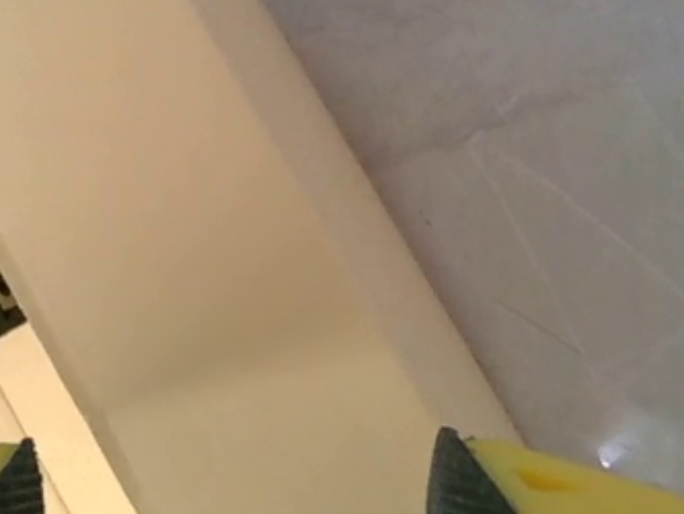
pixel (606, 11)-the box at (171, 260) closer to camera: box at (171, 260)
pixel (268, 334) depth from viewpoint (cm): 10.8
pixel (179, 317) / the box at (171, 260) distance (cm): 0.8
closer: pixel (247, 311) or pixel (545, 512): pixel (545, 512)
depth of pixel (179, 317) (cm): 10.7
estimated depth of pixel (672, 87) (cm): 17.5
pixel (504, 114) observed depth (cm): 19.2
